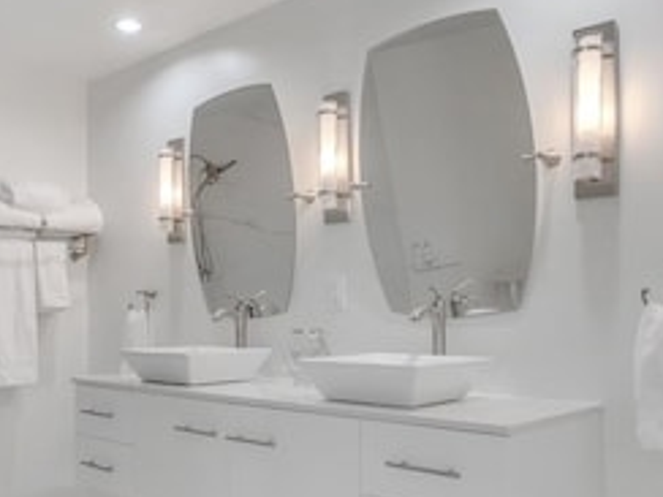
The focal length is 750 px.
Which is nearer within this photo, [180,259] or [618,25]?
[618,25]

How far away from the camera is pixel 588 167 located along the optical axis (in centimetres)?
207

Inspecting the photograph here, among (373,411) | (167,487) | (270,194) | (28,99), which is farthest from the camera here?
(28,99)

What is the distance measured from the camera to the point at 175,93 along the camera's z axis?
331 cm

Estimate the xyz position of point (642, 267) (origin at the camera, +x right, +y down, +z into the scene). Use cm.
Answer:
(77, 6, 203)

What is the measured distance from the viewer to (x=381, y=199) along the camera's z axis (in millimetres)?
2565

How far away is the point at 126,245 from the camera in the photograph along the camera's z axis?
347 cm

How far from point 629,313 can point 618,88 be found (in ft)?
1.92

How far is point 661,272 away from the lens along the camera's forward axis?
2.00m

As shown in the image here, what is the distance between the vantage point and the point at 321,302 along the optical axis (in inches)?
106

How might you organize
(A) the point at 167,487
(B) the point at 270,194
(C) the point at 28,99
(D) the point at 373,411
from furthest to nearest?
(C) the point at 28,99 → (B) the point at 270,194 → (A) the point at 167,487 → (D) the point at 373,411

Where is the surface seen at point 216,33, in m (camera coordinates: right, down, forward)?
(-0.50, -0.87, 3.14)

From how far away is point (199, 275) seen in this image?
315 centimetres

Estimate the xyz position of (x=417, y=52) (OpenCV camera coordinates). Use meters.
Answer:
(0.24, -0.60, 2.50)

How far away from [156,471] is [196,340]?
0.82 meters

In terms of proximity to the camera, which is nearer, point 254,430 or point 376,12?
point 254,430

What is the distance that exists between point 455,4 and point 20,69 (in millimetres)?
2132

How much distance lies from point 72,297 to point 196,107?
113cm

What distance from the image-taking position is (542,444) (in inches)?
70.0

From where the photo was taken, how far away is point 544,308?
2179mm

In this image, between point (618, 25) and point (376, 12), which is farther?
point (376, 12)

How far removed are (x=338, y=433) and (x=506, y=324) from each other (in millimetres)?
629

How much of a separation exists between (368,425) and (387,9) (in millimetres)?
1404
